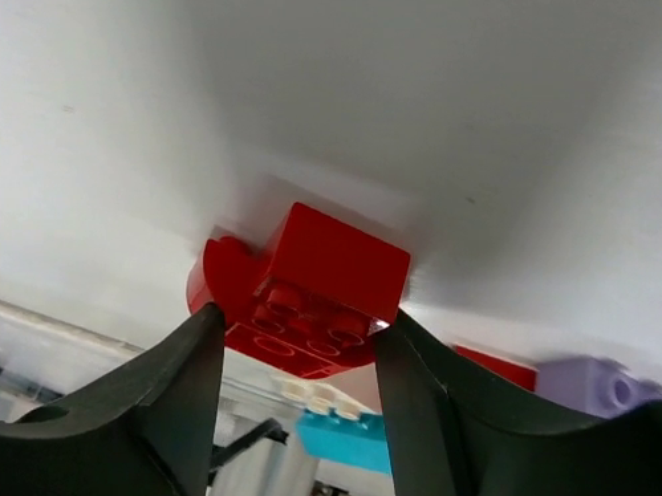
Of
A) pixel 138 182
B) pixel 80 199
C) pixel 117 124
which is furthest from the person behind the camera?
pixel 80 199

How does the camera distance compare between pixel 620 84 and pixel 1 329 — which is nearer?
pixel 620 84

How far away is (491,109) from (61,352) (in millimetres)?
440

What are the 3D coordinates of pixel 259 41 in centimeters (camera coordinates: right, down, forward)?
(-1.1, -3.3, 8.1)

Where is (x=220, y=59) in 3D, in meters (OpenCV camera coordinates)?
(-0.019, -0.032, 0.087)

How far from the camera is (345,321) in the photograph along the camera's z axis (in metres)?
0.122

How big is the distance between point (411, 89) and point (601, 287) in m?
0.066

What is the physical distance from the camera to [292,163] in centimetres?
10.9

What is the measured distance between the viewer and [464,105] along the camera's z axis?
8.1cm

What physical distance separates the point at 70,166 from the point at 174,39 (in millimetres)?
71

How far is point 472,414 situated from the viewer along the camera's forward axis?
72 millimetres

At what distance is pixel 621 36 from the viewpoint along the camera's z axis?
0.064 m

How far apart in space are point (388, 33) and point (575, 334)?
0.102 meters

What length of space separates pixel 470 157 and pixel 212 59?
1.87 inches

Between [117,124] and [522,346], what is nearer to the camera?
[117,124]

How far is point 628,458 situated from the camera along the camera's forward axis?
40 mm

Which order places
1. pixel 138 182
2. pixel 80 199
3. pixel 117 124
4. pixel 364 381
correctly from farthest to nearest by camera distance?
pixel 364 381, pixel 80 199, pixel 138 182, pixel 117 124

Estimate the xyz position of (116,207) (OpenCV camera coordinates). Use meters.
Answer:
(-0.065, -0.012, 0.154)

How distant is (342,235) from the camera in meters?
0.121

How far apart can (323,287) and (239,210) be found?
1.32 inches

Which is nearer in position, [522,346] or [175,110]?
[175,110]

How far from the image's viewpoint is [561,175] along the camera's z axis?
8.9 centimetres

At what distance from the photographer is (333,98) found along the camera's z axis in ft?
0.289
